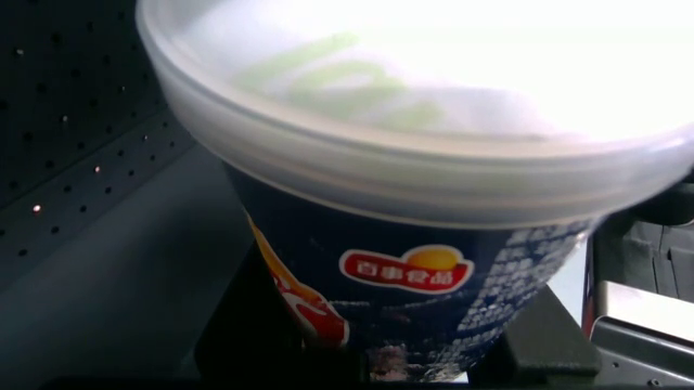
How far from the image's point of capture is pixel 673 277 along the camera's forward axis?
1.286ft

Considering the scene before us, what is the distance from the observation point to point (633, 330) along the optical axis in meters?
0.356

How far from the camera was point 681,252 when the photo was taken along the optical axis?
411 mm

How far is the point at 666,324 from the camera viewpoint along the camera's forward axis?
358 millimetres
